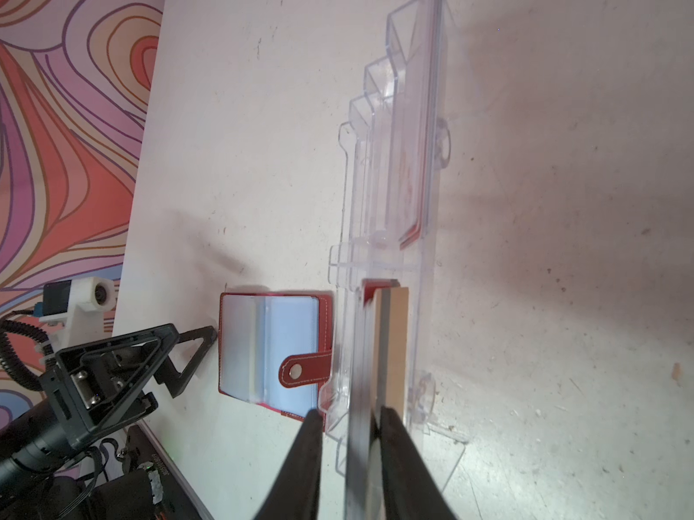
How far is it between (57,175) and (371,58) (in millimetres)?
557

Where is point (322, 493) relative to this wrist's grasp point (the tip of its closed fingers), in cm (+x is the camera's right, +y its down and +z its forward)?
(-1.9, 13.0, 14.6)

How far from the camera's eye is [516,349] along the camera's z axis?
16.9 centimetres

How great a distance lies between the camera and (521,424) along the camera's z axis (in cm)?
16.5

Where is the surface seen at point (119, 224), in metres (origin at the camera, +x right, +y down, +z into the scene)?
(-0.434, -0.064, 0.554)

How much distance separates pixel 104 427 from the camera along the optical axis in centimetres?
22.6

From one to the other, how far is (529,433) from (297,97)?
1.031ft

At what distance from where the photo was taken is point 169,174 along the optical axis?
0.444 metres

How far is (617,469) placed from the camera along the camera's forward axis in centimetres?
14.1

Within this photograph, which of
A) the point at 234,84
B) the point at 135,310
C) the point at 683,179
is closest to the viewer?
the point at 683,179

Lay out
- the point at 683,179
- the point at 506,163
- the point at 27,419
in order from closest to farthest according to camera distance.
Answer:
the point at 683,179 < the point at 506,163 < the point at 27,419

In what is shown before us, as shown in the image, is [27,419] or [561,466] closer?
[561,466]

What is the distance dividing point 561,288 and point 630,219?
0.044 meters

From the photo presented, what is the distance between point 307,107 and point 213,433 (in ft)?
1.140

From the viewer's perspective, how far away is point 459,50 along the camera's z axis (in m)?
0.200

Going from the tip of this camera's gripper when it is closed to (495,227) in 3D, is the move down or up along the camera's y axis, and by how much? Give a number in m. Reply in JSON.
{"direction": "up", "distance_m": 0.069}

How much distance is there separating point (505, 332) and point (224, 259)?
0.974 ft

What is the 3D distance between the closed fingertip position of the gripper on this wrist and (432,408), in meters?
0.122

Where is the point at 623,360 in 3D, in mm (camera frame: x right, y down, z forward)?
(136, 46, 143)

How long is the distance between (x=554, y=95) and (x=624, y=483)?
191mm

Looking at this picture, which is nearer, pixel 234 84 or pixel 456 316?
pixel 456 316

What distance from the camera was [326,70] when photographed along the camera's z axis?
10.66 inches

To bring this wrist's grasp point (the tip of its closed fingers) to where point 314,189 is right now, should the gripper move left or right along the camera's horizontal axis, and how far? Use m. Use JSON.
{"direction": "left", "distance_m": 0.029}

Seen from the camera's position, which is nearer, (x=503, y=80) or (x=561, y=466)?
(x=561, y=466)

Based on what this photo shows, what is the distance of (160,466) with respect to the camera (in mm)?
383

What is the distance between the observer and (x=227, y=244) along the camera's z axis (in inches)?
13.46

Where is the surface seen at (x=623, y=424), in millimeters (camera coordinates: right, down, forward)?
(134, 74, 141)
